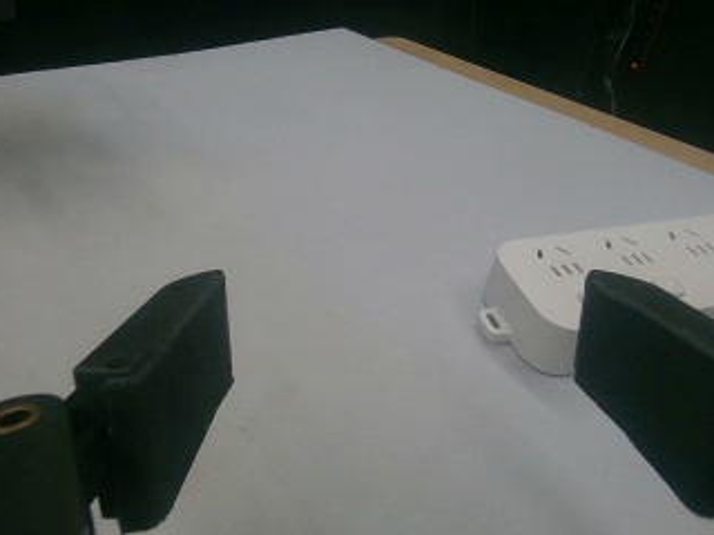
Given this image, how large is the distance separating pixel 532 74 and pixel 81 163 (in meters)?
1.663

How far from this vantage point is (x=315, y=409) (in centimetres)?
20.5

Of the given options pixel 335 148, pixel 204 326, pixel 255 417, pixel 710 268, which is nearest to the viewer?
pixel 204 326

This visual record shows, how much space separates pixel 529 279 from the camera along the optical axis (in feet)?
0.757

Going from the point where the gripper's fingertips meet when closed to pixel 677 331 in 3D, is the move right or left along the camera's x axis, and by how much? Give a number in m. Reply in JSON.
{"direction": "right", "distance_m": 0.041}

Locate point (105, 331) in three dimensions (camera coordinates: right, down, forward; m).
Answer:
(-0.121, 0.031, 0.231)

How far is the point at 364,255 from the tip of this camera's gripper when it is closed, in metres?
0.177

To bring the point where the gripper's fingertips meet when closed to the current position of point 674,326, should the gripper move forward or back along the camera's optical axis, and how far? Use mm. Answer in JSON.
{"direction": "back", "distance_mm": 37}

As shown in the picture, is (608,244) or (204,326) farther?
(608,244)

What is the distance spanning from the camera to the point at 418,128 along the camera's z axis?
0.434 metres

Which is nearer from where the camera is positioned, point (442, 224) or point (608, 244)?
point (608, 244)

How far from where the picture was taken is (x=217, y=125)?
41.7 cm

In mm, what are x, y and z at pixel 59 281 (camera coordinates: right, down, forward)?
(-159, 8, 255)

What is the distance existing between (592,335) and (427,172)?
0.292 meters

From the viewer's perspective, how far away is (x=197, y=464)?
0.182 m

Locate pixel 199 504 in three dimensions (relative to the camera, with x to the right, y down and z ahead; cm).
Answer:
(-5.6, 8.4, 17.1)

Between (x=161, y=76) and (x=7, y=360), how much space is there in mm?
377

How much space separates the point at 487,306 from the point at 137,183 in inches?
9.85

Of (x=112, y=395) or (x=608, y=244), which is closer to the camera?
(x=112, y=395)

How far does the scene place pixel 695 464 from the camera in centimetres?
7.1

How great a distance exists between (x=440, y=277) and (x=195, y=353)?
212mm

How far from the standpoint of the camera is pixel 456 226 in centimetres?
31.8

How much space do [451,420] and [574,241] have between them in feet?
0.394

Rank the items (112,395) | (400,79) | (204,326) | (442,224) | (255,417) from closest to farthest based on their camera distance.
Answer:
(112,395)
(204,326)
(255,417)
(442,224)
(400,79)

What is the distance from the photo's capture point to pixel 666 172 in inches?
15.43

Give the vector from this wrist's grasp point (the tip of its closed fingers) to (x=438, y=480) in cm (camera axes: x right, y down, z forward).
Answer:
(2.3, 7.4, 7.1)

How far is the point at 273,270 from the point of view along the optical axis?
27.4 cm
